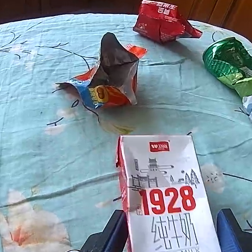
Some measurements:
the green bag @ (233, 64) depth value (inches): 9.0
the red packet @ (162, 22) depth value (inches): 9.6
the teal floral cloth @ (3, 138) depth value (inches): 6.2
